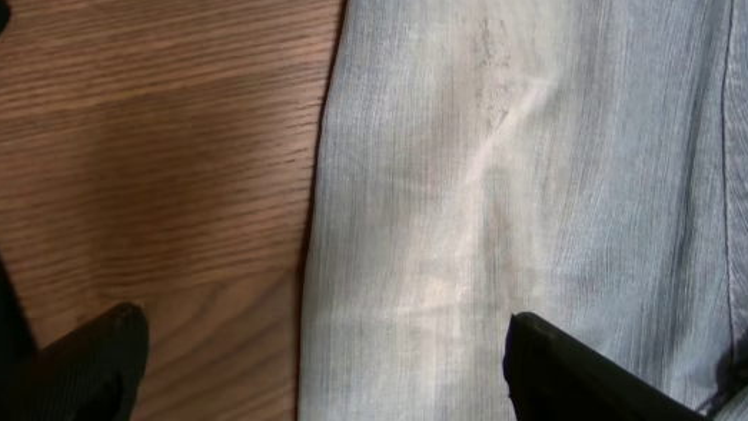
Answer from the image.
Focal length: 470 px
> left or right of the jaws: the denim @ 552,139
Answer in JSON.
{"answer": "right"}
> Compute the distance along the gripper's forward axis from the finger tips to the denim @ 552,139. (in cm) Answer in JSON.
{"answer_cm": 13.8}
